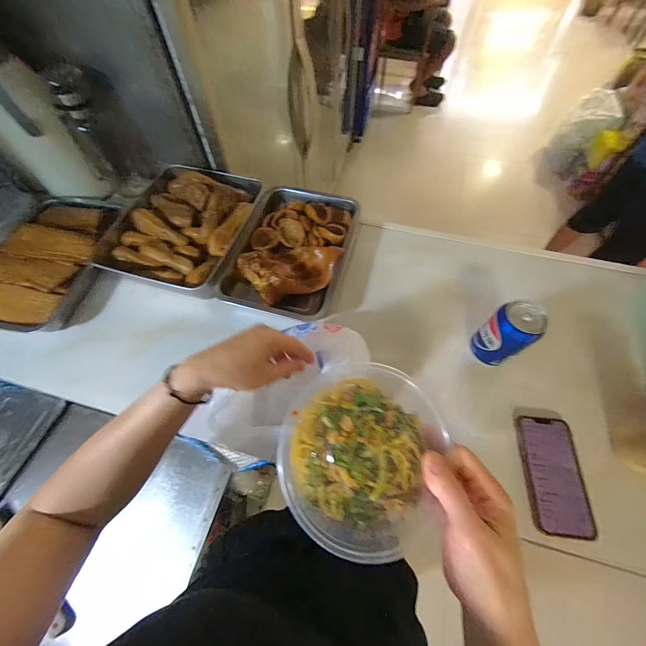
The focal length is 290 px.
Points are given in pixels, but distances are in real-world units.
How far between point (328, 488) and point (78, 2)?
83.5 cm

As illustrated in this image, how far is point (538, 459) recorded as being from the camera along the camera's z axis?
40.7 cm

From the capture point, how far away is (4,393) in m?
0.66

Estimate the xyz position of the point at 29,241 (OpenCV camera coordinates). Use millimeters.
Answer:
(-552, -153, 554)

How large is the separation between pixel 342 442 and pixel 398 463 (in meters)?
0.05

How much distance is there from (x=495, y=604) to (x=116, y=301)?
26.19 inches

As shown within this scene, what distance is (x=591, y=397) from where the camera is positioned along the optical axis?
458 mm

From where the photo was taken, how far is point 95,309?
552mm

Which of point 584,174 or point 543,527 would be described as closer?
point 543,527

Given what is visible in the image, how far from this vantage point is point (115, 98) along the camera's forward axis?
1.933 feet

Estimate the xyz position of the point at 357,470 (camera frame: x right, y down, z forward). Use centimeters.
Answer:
(2.7, 11.6, 23.2)

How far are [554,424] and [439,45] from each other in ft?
9.01

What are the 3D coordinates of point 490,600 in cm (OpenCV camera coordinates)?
(10.7, 17.7, 18.7)

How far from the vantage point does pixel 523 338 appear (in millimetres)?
400

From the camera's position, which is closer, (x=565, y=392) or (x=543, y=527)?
(x=543, y=527)

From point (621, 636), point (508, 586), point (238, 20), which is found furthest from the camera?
point (621, 636)

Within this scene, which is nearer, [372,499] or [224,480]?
[372,499]

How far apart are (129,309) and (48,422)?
1.117 feet

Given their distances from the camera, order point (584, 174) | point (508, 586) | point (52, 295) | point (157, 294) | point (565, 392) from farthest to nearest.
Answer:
point (584, 174), point (157, 294), point (52, 295), point (565, 392), point (508, 586)

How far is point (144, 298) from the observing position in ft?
1.96

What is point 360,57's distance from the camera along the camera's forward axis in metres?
1.71

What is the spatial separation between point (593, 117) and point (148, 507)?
2.68 metres

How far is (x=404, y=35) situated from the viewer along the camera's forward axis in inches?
80.83
